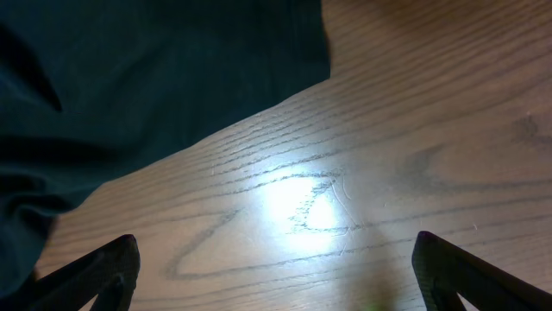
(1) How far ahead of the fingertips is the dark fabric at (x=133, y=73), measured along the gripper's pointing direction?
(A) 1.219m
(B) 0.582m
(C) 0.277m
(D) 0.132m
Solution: (D)
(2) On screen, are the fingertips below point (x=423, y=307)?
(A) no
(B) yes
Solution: (A)
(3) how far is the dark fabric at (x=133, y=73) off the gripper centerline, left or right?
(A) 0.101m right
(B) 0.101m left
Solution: (B)
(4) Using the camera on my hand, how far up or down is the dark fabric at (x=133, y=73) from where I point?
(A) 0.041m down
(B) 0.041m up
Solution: (B)
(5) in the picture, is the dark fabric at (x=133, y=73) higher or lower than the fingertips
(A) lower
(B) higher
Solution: (B)
